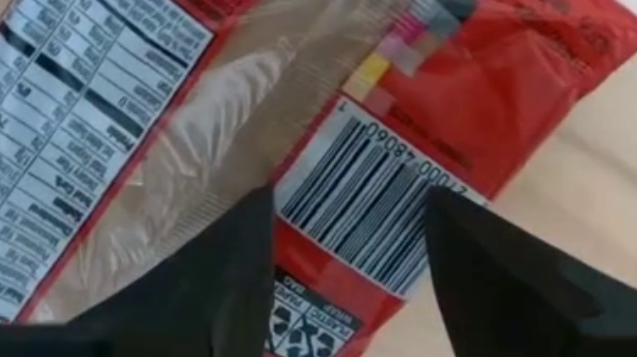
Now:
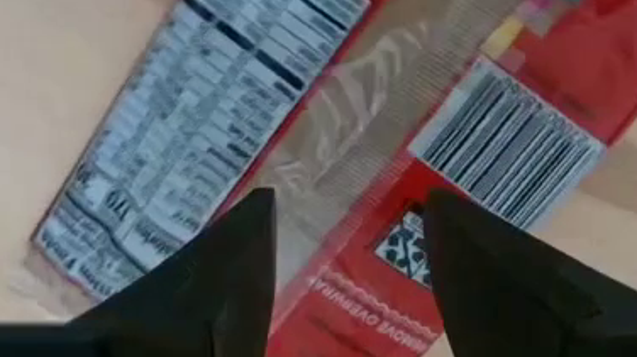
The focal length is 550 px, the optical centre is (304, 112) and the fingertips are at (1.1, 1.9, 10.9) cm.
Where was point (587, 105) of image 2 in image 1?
[463, 154]
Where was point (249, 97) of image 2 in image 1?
[78, 144]
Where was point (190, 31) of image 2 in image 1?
[5, 67]
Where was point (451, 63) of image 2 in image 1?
[309, 105]
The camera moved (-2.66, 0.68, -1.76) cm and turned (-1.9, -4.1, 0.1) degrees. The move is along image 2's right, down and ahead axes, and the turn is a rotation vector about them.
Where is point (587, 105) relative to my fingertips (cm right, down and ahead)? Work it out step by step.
Same point in image 1: (463, 154)
Lens distortion: small
With the camera's turn undone = (463, 154) rotated by (1.9, 4.1, -0.1) degrees = (506, 136)
Shift in x = 506 − 587 = -81 px
Pixels from centre = 506 − 304 = 202 px
Depth = (focal length × move right − pixels from centre × move ahead) / shift = (550 × (-2.66) − 202 × (-1.76)) / (-81) = (-1463 − (-355.52)) / (-81) = -1107.48 / (-81) = 13.7 cm
Right of the camera = (x − centre x) × depth / focal length = (587 − 304) × 13.7 / 550 = 7.0 cm
Down from the camera = (y − centre y) × depth / focal length = (105 − 112) × 13.7 / 550 = -0.2 cm
From the fingertips = (right, down, depth) − fingertips = (7.0, -0.2, 13.7) − (1.1, 1.9, 10.9) = (5.9, -2.1, 2.8) cm
Between the fingers? no
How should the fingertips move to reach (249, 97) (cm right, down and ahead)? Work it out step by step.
Same point in image 1: (78, 144)
Lens distortion: small
With the camera's turn undone = (78, 144) rotated by (1.9, 4.1, -0.1) degrees = (123, 125)
Shift in x = 123 − 249 = -126 px
Pixels from centre = 123 − 304 = -181 px
Depth = (focal length × move right − pixels from centre × move ahead) / shift = (550 × (-2.66) − (-181) × (-1.76)) / (-126) = (-1463 − 318.56) / (-126) = -1781.56 / (-126) = 14.1 cm
Right of the camera = (x − centre x) × depth / focal length = (249 − 304) × 14.1 / 550 = -1.4 cm
Down from the camera = (y − centre y) × depth / focal length = (97 − 112) × 14.1 / 550 = -0.4 cm
From the fingertips = (right, down, depth) − fingertips = (-1.4, -0.4, 14.1) − (1.1, 1.9, 10.9) = (-2.5, -2.3, 3.2) cm
Between the fingers? no
